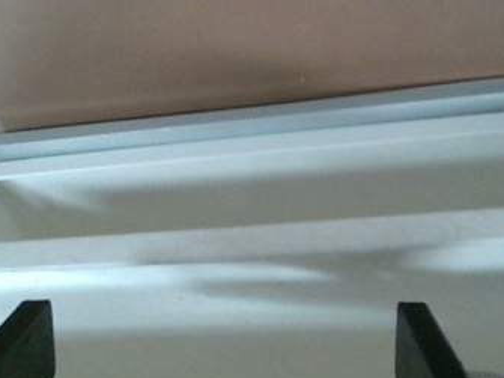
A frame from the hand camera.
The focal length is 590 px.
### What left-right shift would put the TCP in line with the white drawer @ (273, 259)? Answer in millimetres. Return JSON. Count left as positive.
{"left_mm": -13}

